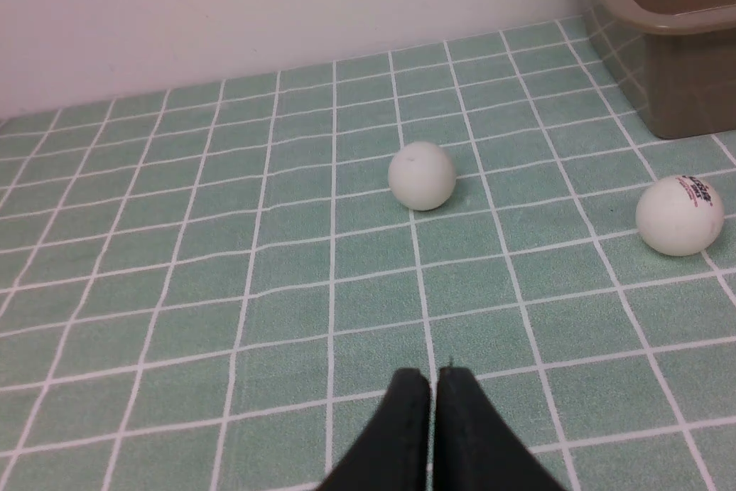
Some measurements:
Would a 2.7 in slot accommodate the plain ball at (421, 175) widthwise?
yes
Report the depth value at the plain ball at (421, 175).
roughly 14.4 in
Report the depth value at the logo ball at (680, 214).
roughly 12.1 in
